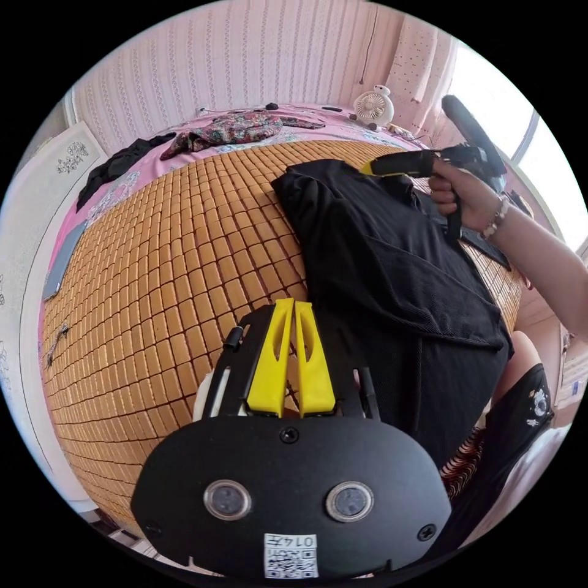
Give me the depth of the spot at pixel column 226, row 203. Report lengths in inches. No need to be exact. around 11 inches
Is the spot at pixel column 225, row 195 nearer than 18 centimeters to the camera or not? no
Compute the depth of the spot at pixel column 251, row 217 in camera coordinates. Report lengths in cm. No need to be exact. around 27 centimeters
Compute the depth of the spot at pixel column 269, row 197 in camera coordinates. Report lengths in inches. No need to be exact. around 12 inches
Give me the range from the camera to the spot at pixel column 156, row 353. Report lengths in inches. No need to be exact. around 7 inches
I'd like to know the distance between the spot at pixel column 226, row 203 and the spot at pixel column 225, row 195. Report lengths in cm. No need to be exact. around 3 centimeters
